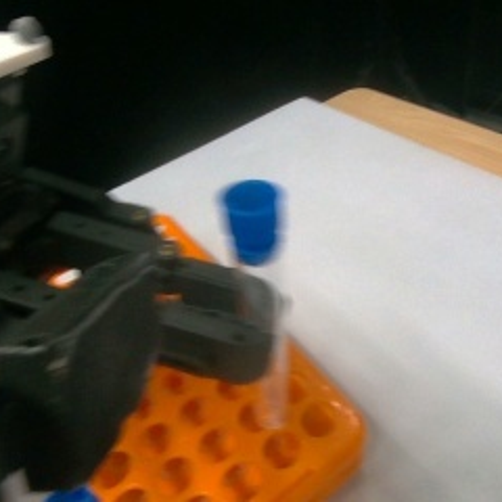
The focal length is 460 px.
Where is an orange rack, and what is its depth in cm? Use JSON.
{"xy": [193, 454], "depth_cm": 21.3}
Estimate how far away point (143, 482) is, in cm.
20.7
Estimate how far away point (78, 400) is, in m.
0.062
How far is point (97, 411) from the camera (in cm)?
6.7
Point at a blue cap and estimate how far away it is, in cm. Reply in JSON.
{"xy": [252, 195], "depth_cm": 11.9}
